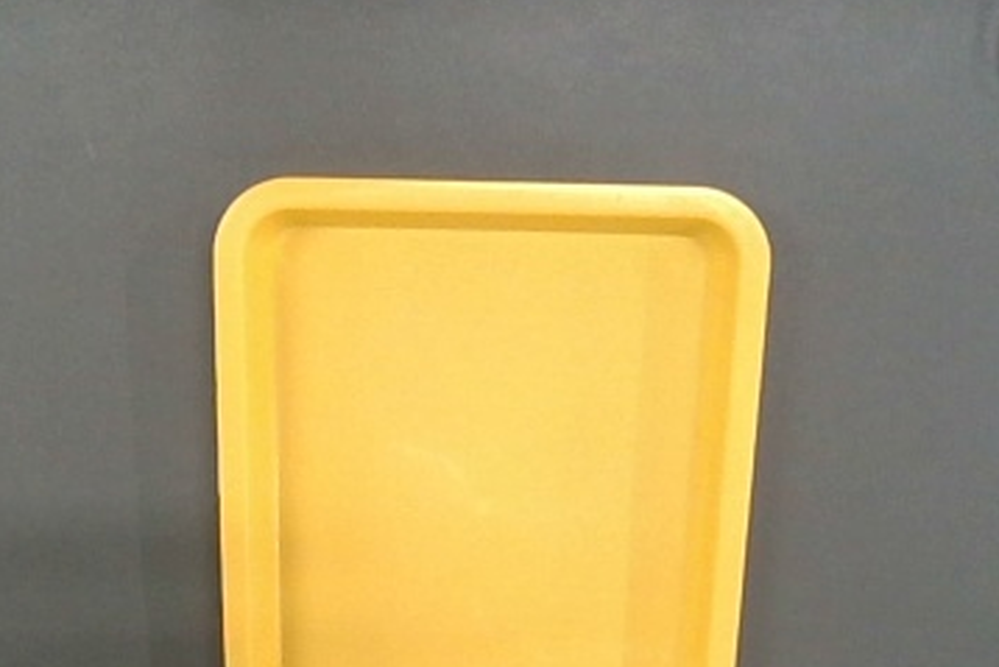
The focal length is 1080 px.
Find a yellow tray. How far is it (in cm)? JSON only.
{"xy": [478, 512], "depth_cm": 56.8}
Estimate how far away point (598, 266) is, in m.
0.538
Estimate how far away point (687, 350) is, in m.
0.547
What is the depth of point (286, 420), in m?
0.559
